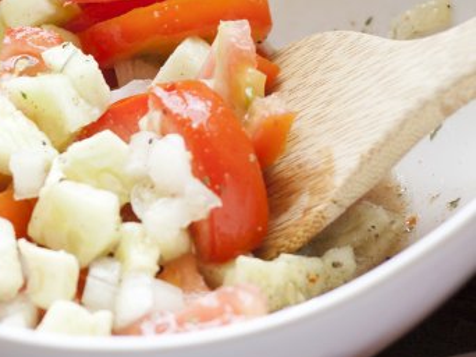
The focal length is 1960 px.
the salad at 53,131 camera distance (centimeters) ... 48.4
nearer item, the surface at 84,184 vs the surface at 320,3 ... surface at 84,184
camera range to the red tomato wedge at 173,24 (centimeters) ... 51.1
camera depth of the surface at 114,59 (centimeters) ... 52.0
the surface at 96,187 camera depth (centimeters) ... 46.2
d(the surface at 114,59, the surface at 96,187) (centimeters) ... 6.6
